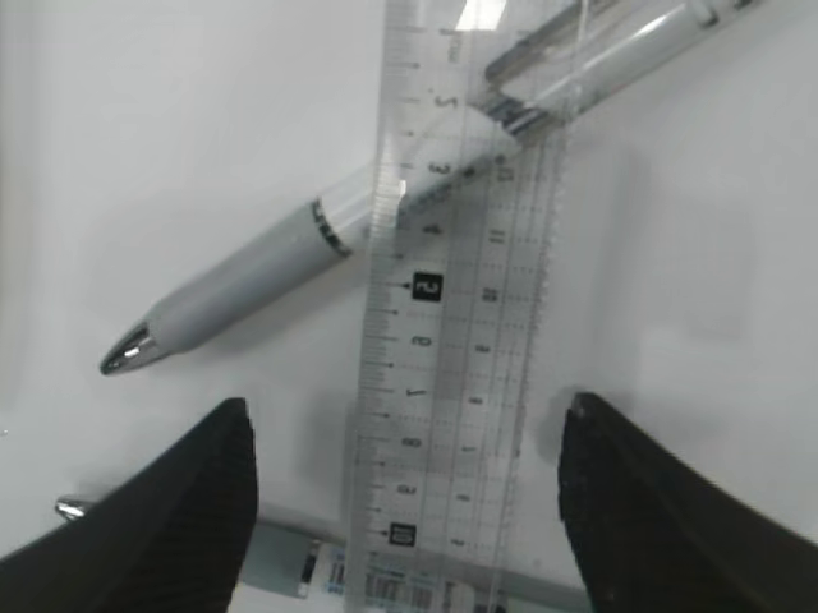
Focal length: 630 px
The grey pen seen at column 254, row 275 — left of the gripper or not? Reply YES or NO.
YES
Estimate the sideways and vertical offset of the ruler seen at column 449, row 319 from the gripper's line of sight. I need it in m. Answer in a sentence.
For a straight-on approach to the ruler seen at column 449, row 319, shift the end effector 0.008 m to the right and 0.022 m up.
Work out whether, in its camera frame, the gripper shifts up or down to point straight at the grey pen seen at column 254, row 275. Answer in a sentence.
To aim directly at the grey pen seen at column 254, row 275, the end effector must shift, in its own camera frame, up.
